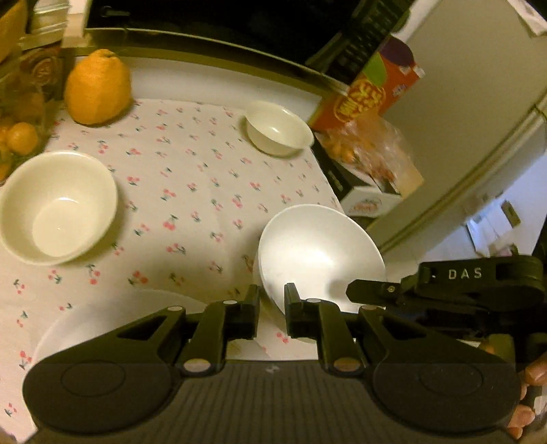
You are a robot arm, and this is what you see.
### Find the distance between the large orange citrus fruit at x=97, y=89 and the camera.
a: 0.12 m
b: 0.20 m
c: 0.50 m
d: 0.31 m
b

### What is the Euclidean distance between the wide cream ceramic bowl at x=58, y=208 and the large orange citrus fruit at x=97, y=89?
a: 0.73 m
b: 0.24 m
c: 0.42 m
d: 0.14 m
d

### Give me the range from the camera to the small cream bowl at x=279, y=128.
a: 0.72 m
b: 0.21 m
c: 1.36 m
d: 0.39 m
d

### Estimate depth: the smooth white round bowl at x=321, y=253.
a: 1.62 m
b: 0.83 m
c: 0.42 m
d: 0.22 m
d

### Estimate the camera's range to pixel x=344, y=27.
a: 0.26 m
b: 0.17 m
a

